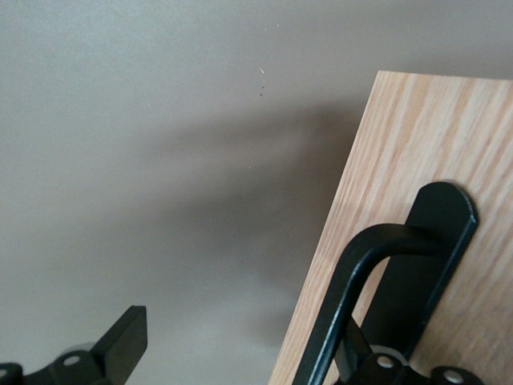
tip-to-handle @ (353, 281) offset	right 0.048 m, then up 0.028 m, then back 0.041 m
